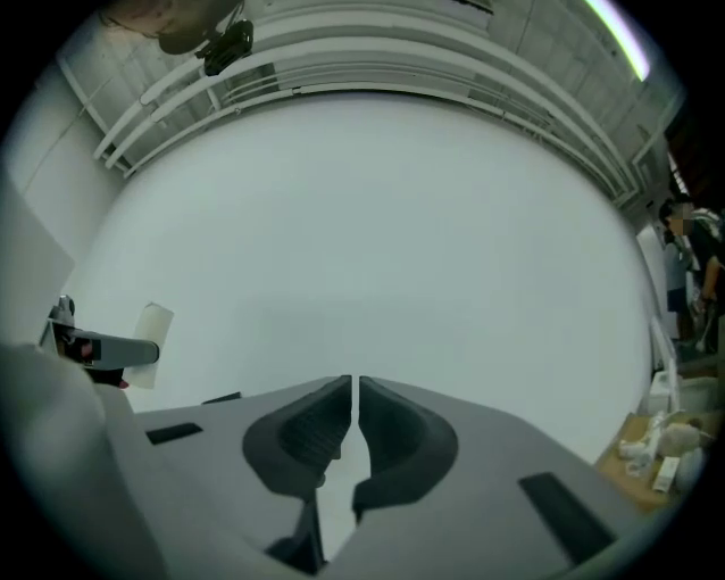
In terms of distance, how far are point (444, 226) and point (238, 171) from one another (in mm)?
633

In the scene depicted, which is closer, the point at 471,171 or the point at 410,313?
the point at 410,313

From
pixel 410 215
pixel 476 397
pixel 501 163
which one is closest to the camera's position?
pixel 476 397

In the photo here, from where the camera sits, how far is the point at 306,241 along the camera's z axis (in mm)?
319

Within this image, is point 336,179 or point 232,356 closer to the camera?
point 232,356

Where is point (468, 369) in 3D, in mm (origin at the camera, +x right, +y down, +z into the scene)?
(177, 132, 245)

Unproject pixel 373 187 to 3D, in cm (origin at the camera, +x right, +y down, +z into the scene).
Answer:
(2.6, -24.6, 37.4)

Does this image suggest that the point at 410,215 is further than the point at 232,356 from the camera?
Yes

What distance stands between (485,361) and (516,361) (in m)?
0.08

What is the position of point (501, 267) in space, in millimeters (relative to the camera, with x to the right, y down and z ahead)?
(297, -48, 307)

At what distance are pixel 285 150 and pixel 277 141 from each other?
0.10 m

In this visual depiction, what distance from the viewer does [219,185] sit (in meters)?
0.40

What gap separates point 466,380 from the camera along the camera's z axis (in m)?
0.24

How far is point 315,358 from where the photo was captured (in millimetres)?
250

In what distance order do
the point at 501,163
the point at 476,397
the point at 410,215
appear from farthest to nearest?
the point at 501,163
the point at 410,215
the point at 476,397

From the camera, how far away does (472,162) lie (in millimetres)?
426

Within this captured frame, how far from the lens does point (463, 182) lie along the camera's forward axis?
1.265ft

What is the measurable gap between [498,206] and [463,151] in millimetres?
265

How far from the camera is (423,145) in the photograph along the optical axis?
44.5cm

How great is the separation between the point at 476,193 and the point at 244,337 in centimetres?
61.9

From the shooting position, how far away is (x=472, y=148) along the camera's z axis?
1.499 ft

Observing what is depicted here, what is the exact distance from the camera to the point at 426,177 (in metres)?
0.39

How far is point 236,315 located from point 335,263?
0.21m
